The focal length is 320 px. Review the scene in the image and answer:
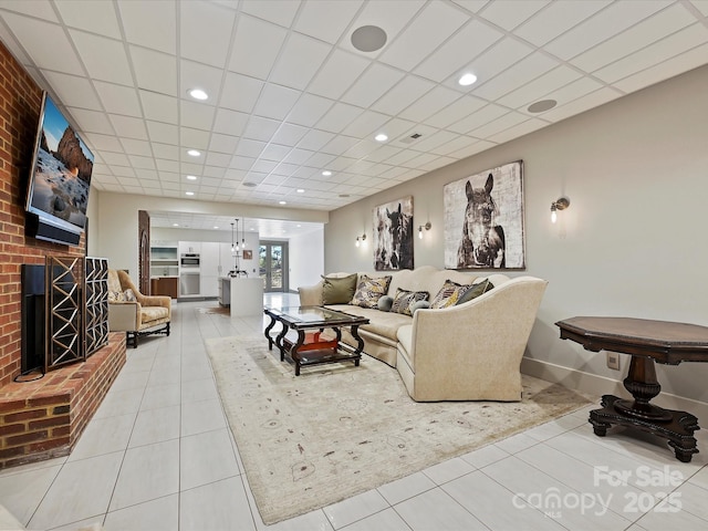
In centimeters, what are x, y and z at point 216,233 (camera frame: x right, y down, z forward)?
(-490, -112, 1130)

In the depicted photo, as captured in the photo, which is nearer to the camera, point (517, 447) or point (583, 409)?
point (517, 447)

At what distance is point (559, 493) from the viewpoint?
1.60 meters

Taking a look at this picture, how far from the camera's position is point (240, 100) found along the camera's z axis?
276cm

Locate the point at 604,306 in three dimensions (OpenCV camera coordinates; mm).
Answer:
(2264, 375, 2867)

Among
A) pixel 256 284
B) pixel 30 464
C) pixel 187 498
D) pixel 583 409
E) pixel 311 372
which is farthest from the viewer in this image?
pixel 256 284

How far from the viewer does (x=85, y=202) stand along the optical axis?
3303 mm

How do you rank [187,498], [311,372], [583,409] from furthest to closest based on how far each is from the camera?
1. [311,372]
2. [583,409]
3. [187,498]

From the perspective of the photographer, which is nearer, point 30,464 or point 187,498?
point 187,498

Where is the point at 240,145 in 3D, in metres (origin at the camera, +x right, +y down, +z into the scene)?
(-1.35, -1.43, 3.77)

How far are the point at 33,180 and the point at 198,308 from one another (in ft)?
24.3

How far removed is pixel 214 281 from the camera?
36.5 ft

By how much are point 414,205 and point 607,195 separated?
8.99 ft

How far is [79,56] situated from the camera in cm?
218

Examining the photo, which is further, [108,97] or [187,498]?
[108,97]

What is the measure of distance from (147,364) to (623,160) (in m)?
5.31

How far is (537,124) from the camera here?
328cm

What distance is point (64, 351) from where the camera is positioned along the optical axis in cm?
247

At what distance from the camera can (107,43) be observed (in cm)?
205

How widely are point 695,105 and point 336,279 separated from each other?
4.68m

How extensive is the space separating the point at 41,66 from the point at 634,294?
16.2 feet

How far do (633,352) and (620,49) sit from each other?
199 centimetres

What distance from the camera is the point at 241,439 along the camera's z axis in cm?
209
